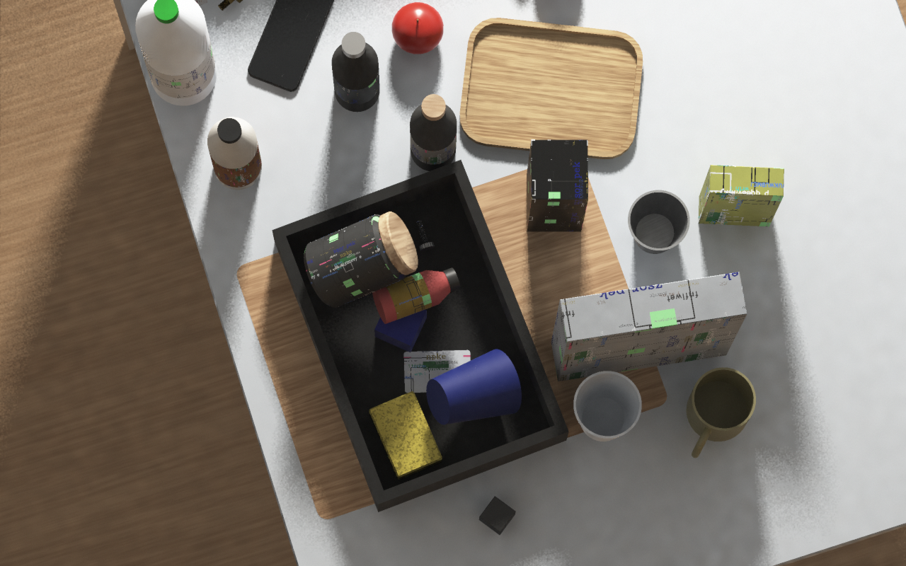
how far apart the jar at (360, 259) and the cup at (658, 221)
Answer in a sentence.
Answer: The distance from the jar at (360, 259) to the cup at (658, 221) is 42 cm.
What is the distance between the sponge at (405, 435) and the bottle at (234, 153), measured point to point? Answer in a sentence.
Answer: Measured point to point, the sponge at (405, 435) and the bottle at (234, 153) are 42 cm apart.
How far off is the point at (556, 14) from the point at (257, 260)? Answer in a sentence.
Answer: From the point at (257, 260) to the point at (556, 14) it is 51 cm.
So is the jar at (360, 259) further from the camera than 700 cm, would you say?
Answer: No.
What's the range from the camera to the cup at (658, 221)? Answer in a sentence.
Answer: The camera sees the cup at (658, 221) at a depth of 439 cm.
